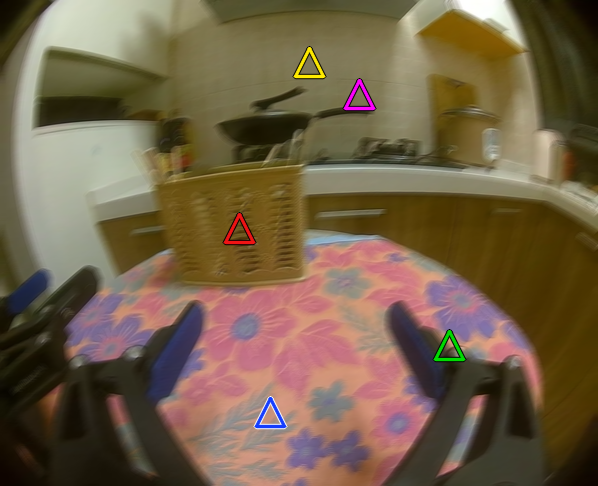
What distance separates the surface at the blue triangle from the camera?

About 0.139 meters from the camera.

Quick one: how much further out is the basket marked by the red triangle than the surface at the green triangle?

About 0.084 meters further away.

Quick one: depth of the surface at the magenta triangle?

The camera is 0.849 meters from the surface at the magenta triangle.

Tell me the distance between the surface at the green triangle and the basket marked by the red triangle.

I get 0.258 meters.

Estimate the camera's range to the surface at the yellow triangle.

0.788 meters, roughly.

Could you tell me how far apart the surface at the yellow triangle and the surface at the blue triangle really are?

1.139 meters

